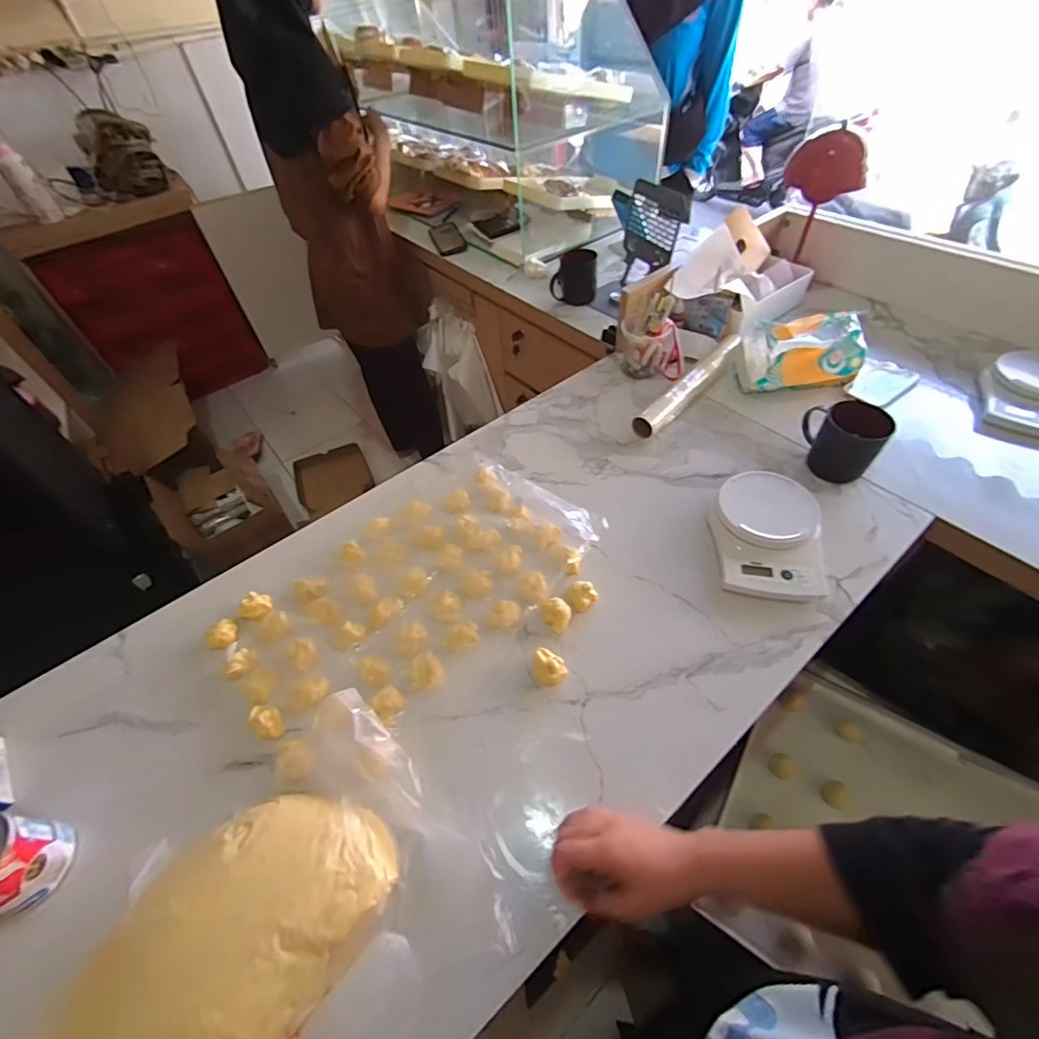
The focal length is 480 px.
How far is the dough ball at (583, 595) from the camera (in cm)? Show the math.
Edge pixels: (572, 583), (589, 609)
True size ≈ 4.0 cm
Size in the image = sqrt((589 - 572)^2 + (609 - 583)^2) = 31 px
Depth = focal length * true size / size in the image = 480 * 4.0 / 31 = 61.9 cm
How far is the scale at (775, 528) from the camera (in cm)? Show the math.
Edge pixels: (768, 471), (768, 598)
True size ≈ 17.0 cm
Size in the image = 598 - 471 = 127 px
Depth = focal length * true size / size in the image = 480 * 17.0 / 127 = 64.3 cm
